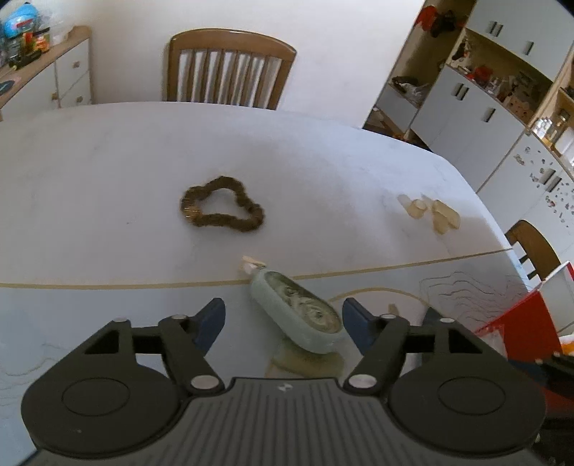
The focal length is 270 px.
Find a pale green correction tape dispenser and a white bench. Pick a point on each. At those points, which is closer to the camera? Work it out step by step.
Pale green correction tape dispenser: pixel (297, 315), depth: about 17.8 cm
White bench: pixel (107, 172), depth: about 24.5 cm
Depths: 17.8 < 24.5
Closer: pale green correction tape dispenser
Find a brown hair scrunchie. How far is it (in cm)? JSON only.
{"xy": [222, 210], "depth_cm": 25.9}
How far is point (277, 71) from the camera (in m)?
0.885
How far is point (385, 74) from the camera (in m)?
1.051
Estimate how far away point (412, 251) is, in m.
0.305
